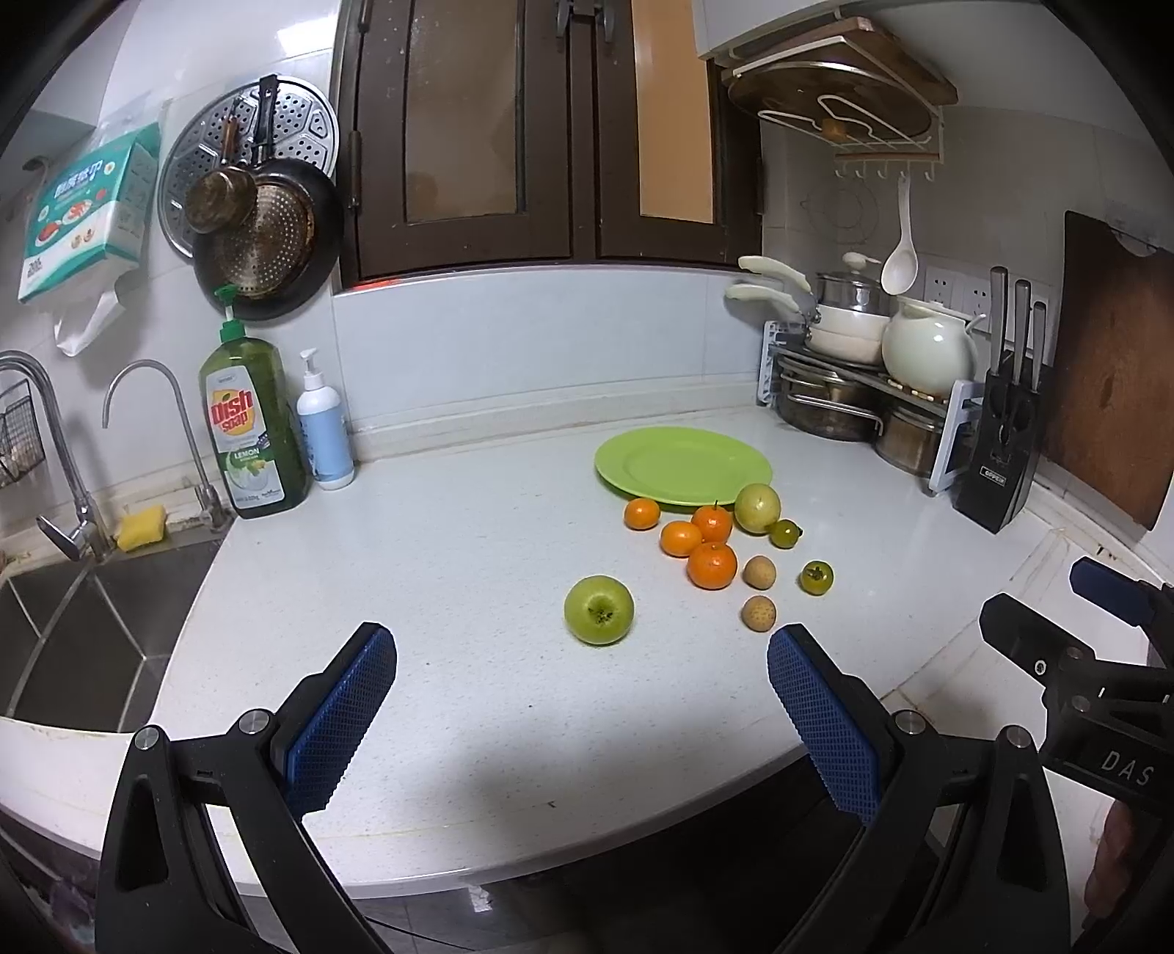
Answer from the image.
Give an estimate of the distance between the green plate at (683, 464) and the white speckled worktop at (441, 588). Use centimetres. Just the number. 34.3
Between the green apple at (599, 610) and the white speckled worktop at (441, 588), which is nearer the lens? green apple
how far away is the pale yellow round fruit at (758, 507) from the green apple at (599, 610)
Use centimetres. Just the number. 20.9
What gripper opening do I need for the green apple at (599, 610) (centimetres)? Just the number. 5.0
